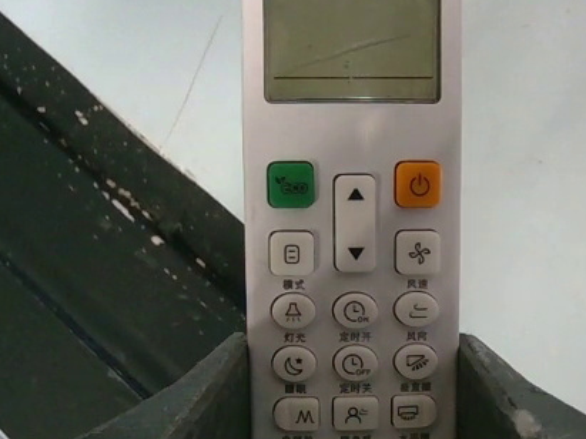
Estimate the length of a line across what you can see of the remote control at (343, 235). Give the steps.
Real size ≈ 4.3 cm
Opposite edges: (247, 235), (458, 235)
Size in pixels = 458 - 247 = 211 px
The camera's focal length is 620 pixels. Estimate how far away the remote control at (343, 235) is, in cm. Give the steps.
Depth = focal length * real size / size in pixels = 620 * 4.3 / 211 = 12.6 cm
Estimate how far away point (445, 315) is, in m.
0.13
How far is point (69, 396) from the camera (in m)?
0.28
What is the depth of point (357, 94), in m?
0.12
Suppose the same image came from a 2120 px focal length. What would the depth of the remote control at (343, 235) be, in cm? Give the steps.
Depth = focal length * real size / size in pixels = 2120 * 4.3 / 211 = 43.2 cm
